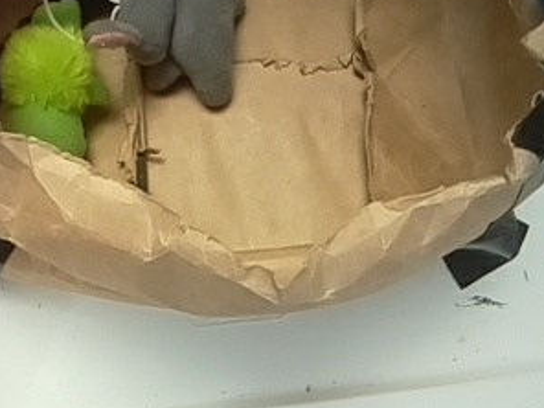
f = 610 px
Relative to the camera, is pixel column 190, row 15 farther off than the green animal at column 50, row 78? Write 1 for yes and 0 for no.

1

